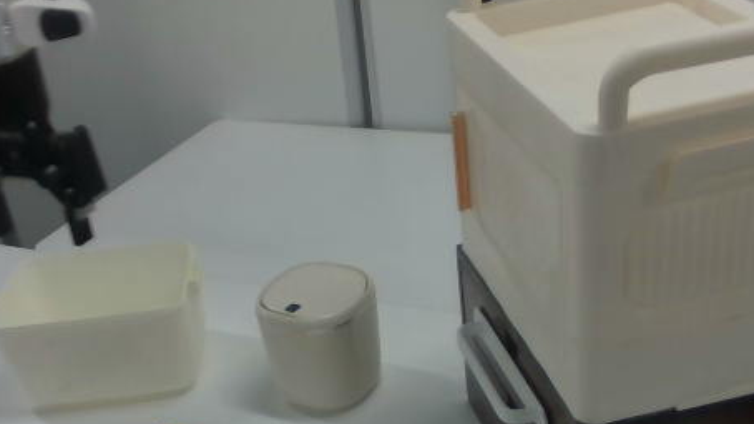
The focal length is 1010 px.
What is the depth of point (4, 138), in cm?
86.1
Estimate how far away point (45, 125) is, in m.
0.85
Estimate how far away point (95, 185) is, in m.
0.87
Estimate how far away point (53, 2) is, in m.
0.81
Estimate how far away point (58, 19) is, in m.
0.81
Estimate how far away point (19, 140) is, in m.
0.85
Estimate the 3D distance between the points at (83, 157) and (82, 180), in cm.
2.0
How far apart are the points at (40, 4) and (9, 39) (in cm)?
3.8
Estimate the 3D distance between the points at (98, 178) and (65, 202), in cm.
3.5
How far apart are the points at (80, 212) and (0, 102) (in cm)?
11.2
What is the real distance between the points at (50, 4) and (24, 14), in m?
0.02
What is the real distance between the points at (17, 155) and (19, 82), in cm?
6.4
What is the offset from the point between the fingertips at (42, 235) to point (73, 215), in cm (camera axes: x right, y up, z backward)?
3.9, 1.3, 4.0
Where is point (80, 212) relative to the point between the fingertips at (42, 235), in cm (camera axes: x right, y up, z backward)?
4.6, 1.5, 4.3
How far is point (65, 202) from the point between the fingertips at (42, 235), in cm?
6.6
